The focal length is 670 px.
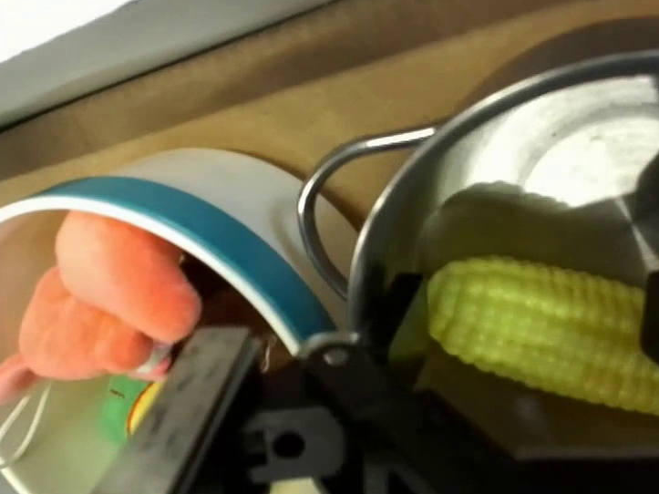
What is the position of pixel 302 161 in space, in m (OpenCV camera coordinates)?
(-0.008, -0.026, 0.204)

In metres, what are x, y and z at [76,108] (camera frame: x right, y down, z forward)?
(-0.084, -0.047, 0.240)

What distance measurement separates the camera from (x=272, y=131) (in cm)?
20.5

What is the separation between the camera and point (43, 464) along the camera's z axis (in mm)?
232

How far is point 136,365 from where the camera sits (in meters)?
0.188

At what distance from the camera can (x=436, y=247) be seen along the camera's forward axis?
17.4 cm

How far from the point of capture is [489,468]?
80mm

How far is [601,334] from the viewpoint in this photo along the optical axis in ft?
0.486

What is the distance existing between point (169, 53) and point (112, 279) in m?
0.067

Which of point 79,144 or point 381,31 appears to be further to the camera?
point 79,144

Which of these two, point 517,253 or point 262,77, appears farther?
point 262,77

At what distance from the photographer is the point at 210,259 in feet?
0.515

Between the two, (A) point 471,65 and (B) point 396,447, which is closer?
(B) point 396,447

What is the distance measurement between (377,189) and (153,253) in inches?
2.48

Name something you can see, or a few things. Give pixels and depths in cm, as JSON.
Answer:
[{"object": "pot", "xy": [598, 161], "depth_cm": 15.3}, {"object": "corn", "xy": [563, 337], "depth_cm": 15.1}]

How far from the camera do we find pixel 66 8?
0.432 ft

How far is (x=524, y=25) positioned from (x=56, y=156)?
17.2 cm

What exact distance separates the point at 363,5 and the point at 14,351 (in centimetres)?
14.7
